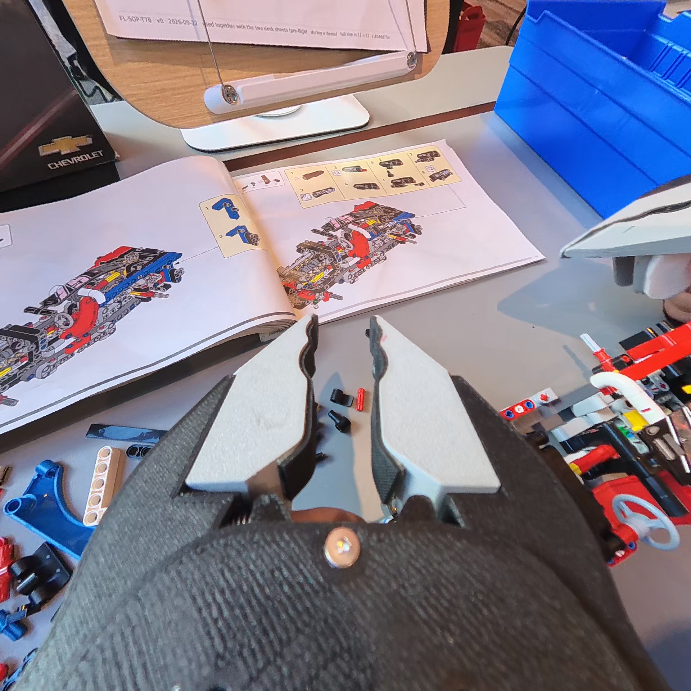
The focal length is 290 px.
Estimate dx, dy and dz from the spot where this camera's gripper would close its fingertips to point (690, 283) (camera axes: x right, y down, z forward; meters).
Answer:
(0.225, -0.025, 0.036)

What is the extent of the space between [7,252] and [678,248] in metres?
0.451

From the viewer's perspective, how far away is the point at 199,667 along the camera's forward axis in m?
0.038

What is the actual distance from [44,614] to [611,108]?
549 millimetres

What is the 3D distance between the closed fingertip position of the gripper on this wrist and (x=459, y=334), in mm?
120

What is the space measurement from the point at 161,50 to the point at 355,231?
18.8cm

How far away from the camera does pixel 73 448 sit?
0.171m

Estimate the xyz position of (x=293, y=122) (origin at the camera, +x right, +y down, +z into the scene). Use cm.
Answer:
(-6.3, -26.8, 34.9)

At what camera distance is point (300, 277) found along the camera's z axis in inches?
9.50

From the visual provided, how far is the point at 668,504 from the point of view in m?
0.120

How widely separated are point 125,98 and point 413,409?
298 millimetres

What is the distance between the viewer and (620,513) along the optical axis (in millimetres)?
140

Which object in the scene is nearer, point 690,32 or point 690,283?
point 690,283

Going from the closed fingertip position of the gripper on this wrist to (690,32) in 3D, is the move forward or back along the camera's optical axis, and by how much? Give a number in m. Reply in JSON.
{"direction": "forward", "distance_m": 0.194}

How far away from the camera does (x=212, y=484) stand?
0.208 ft

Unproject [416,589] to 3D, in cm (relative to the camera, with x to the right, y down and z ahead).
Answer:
(1.1, 3.8, 4.5)

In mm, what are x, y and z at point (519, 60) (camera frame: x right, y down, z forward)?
(209, -343, 349)

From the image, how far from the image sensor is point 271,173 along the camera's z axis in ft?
0.975

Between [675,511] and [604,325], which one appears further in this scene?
[604,325]

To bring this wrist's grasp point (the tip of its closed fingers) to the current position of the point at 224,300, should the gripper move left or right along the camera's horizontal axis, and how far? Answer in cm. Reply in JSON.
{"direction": "left", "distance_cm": 8.1}

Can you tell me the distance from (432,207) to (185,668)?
0.337 meters

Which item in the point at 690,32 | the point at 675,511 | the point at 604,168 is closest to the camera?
the point at 675,511

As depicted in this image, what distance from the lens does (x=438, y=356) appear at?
0.723 feet

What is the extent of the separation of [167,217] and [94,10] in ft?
0.403

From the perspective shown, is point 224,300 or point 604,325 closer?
point 224,300

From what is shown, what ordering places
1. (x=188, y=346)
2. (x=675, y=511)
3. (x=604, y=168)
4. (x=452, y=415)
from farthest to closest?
(x=604, y=168) → (x=188, y=346) → (x=675, y=511) → (x=452, y=415)

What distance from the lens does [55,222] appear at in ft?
0.765
